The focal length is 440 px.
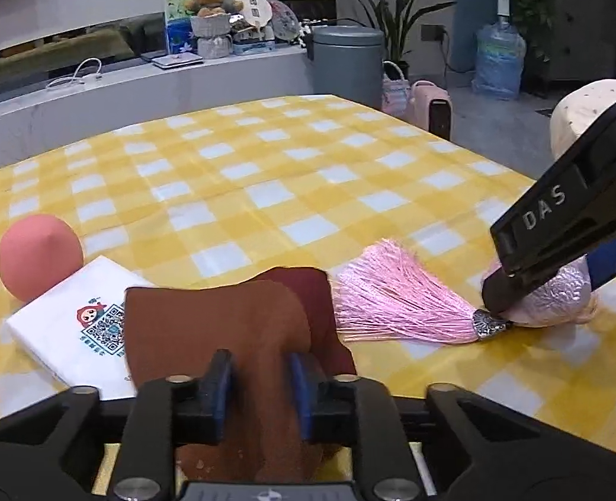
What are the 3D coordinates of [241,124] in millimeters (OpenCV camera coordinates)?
(-66, -127, 434)

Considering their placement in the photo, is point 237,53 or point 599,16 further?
point 599,16

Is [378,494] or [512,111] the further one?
[512,111]

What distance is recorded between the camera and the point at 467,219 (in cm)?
27.7

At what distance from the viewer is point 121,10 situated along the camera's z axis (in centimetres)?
122.6

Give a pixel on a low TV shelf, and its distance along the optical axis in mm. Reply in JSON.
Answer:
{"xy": [88, 96], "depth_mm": 1108}

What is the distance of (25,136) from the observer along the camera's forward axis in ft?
3.463

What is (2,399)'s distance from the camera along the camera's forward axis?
154 millimetres

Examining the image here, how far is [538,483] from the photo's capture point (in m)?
0.057

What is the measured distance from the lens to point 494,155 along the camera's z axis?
137.0cm

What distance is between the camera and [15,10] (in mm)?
1027

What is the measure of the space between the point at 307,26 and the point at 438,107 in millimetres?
599

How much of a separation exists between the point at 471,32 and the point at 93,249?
230.7cm

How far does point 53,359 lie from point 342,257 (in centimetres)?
15.7

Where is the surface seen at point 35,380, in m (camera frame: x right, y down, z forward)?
(-0.121, 0.059, 0.166)

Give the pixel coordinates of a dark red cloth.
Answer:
[319,298]

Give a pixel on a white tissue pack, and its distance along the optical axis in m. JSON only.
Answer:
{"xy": [70, 327], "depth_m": 0.172}

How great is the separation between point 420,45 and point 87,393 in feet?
7.073

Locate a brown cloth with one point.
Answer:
(207,327)

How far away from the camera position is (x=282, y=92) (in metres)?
1.420

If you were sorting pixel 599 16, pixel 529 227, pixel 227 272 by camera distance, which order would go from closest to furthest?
pixel 529 227, pixel 227 272, pixel 599 16

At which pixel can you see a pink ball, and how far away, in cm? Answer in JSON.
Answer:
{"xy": [38, 253], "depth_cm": 19.4}
